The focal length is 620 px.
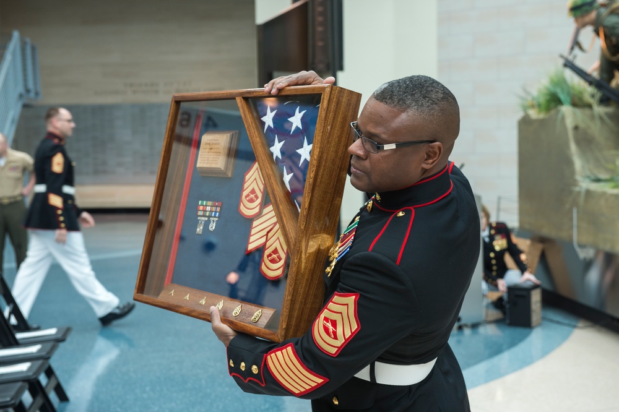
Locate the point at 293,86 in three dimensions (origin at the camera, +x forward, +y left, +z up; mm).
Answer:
(1425, 38, 276)

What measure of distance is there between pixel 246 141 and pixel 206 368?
263 centimetres

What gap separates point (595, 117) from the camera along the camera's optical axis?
5270 millimetres

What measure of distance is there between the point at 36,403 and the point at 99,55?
11.3 meters

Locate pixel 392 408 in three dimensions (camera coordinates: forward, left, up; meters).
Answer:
(1.38, -0.18, -0.45)

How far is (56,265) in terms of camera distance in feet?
24.4

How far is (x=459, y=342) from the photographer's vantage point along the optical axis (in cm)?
441

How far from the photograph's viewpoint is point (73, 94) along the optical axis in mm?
13102

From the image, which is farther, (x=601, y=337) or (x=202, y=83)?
(x=202, y=83)

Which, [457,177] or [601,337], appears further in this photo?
[601,337]

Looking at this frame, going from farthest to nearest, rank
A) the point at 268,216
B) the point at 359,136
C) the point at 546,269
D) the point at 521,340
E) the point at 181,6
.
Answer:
1. the point at 181,6
2. the point at 546,269
3. the point at 521,340
4. the point at 268,216
5. the point at 359,136

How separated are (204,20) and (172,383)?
10.5 m

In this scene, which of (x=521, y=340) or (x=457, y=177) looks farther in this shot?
(x=521, y=340)

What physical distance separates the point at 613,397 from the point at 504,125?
5521mm

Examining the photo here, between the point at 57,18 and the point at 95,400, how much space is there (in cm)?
1160

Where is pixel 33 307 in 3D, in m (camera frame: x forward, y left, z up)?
(5.39, 2.42, -0.89)

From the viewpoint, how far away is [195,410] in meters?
3.26

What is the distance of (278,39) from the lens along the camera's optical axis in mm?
4066

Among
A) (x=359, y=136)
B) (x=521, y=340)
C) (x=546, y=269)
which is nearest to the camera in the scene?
(x=359, y=136)

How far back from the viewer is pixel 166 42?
42.4ft

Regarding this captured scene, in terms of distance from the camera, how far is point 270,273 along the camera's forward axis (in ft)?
4.77

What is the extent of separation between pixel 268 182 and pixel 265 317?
318 mm

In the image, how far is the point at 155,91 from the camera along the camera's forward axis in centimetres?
1298
